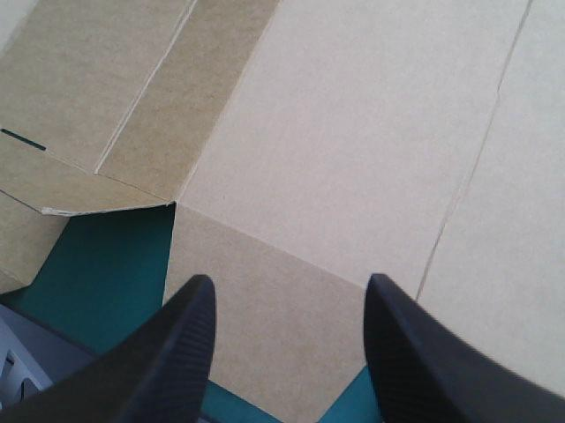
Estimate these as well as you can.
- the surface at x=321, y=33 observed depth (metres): 0.366
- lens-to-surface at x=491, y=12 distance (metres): 0.341
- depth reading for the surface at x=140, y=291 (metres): 0.328
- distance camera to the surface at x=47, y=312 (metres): 0.338
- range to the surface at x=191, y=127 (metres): 0.361
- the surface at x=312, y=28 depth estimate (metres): 0.369
